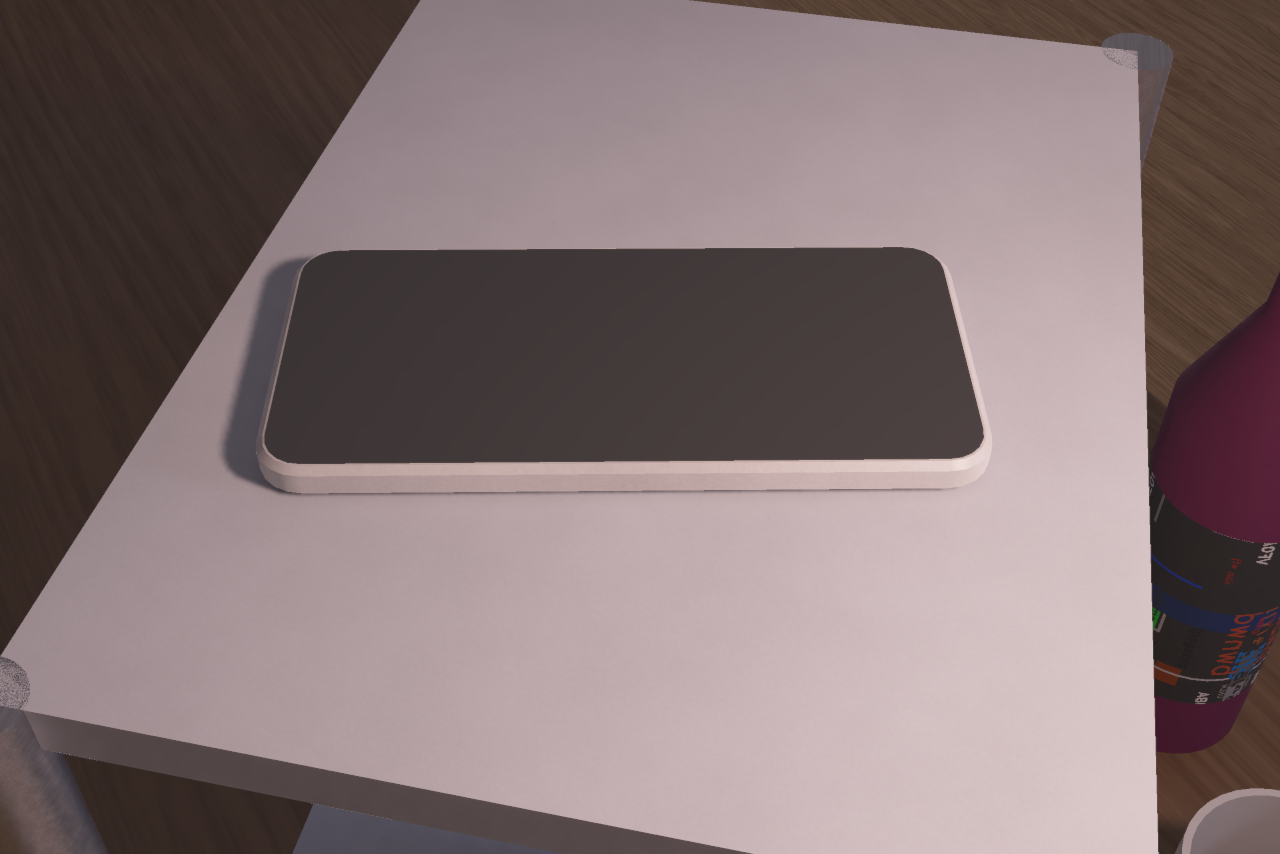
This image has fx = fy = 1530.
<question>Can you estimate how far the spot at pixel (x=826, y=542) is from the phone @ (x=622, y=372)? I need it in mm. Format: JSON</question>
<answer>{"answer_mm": 58}</answer>
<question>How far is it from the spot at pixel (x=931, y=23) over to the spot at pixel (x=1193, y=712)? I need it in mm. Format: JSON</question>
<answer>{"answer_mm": 2236}</answer>
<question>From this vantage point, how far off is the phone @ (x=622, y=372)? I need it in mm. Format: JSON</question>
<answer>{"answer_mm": 328}</answer>
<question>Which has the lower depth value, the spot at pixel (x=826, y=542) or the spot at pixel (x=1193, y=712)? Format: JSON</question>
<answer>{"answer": "spot at pixel (x=826, y=542)"}</answer>
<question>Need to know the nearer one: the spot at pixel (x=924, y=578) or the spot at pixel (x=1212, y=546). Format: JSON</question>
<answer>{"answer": "spot at pixel (x=924, y=578)"}</answer>
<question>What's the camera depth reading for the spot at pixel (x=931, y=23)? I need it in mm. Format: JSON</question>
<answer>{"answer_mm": 2749}</answer>
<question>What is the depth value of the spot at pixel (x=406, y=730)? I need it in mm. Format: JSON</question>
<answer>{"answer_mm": 273}</answer>
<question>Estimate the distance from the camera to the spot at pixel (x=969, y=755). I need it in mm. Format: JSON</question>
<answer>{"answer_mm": 270}</answer>
